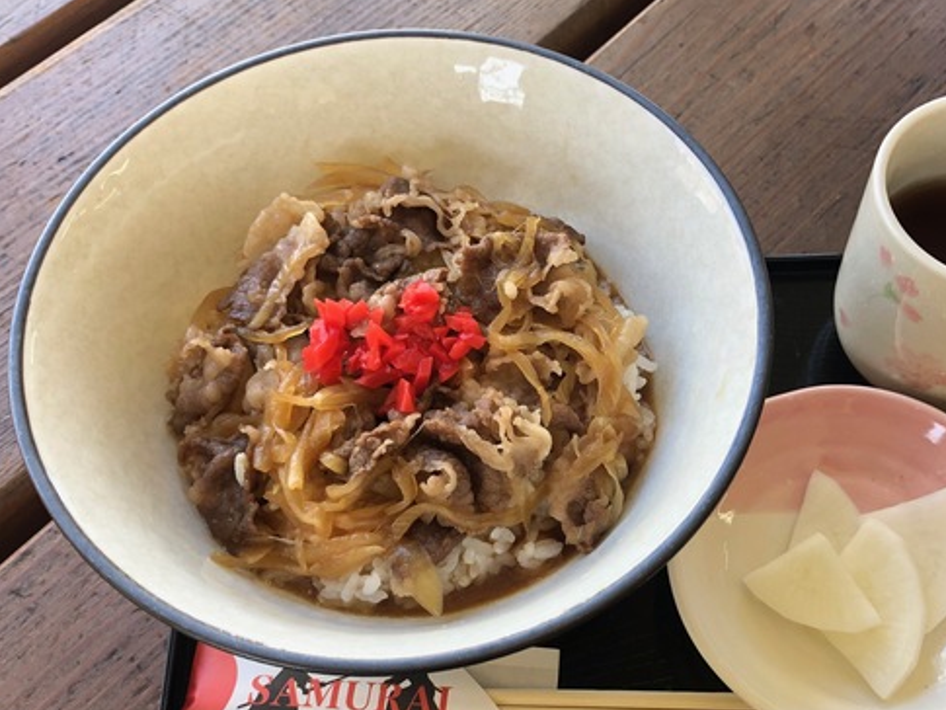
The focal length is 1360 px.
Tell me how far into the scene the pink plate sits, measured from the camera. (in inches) 13.1 inches
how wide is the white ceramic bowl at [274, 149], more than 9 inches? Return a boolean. False
